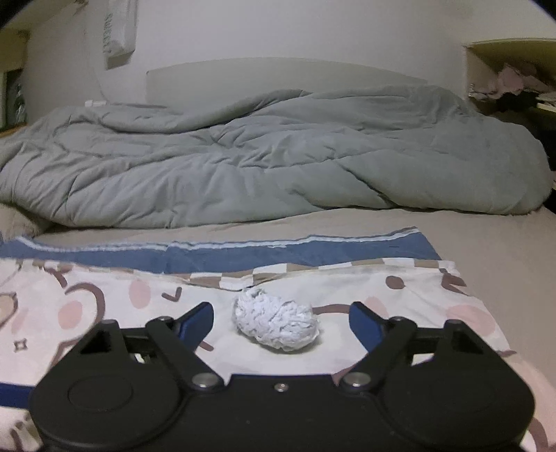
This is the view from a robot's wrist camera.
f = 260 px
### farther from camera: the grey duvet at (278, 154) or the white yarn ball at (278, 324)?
That's the grey duvet.

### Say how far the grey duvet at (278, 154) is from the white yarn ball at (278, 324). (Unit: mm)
Somewhere around 372 mm.

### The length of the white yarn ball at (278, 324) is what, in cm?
I make the white yarn ball at (278, 324) about 8.1 cm.

